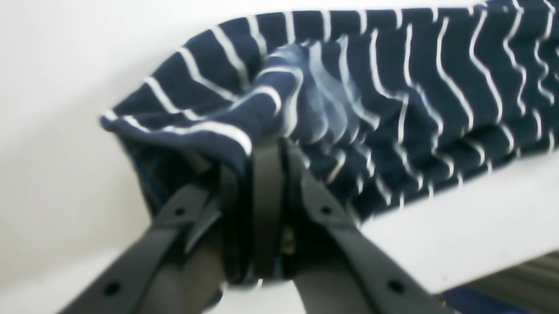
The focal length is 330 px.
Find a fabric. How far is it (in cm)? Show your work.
Location: (415, 95)
Endpoints: (366, 10), (389, 209)
Apparent size = √((389 − 366)² + (209 − 10)²) = 200 px
Real size ≈ 13.4 cm
Distance from the camera = focal length × real size / apparent size = 330 × 13.4 / 200 = 22.1 cm
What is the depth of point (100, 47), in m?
0.236
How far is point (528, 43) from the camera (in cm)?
24.8
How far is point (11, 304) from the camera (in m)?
0.223
